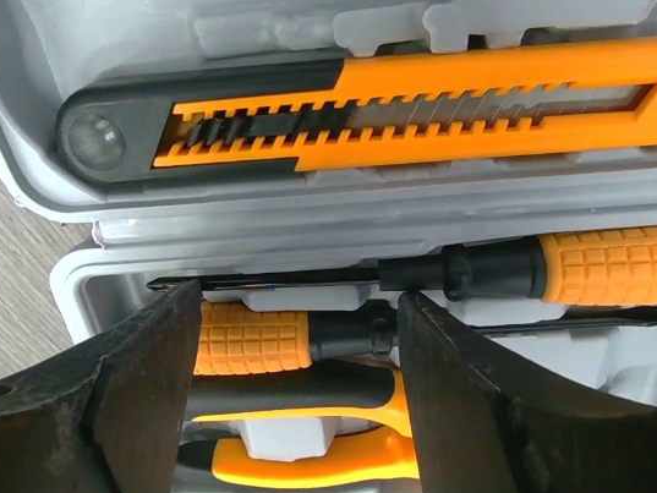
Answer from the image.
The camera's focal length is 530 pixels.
Operator: please estimate depth for the point at column 61, row 92
a. 13 cm b. 19 cm
Robot: a.
Operator: Which one's nearer, the point at column 335, row 412 or the point at column 44, row 116?
a. the point at column 335, row 412 b. the point at column 44, row 116
Robot: b.
Operator: So how far away from us is the point at column 425, row 235 in this picture?
a. 6 cm b. 13 cm c. 28 cm
Robot: b.
Operator: How far is the point at column 108, row 356 from me, looking through this camera?
a. 9 cm b. 5 cm
Robot: a.
Operator: For this image, is the point at column 642, row 182 less than 30 cm away from the camera?
a. No b. Yes
Robot: b.
Operator: Find out if the point at column 629, row 388 is farther than 40 cm from the camera
a. No b. Yes
Robot: a.
Operator: For the log: distance between the point at column 425, row 235 and the point at column 335, row 412?
a. 3 cm b. 7 cm c. 1 cm d. 2 cm
Robot: b.
Operator: Compute the norm of the vector from the point at column 44, row 116 to the point at column 629, row 388.
a. 10 cm b. 20 cm c. 5 cm d. 39 cm
Robot: b.
